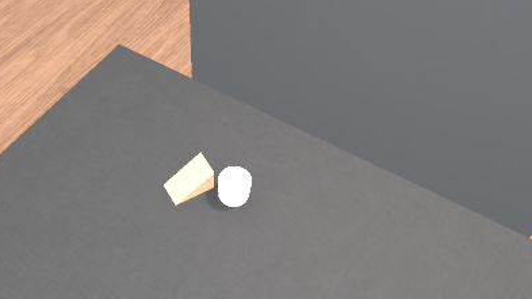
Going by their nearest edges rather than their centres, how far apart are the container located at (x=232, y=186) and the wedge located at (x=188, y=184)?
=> 1.0 centimetres
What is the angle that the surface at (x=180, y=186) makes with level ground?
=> 33 deg
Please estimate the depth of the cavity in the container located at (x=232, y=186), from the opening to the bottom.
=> 4.6 centimetres
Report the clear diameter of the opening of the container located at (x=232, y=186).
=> 5.2 centimetres
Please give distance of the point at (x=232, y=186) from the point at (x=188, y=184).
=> 8.2 centimetres
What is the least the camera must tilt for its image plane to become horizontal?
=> 37 deg
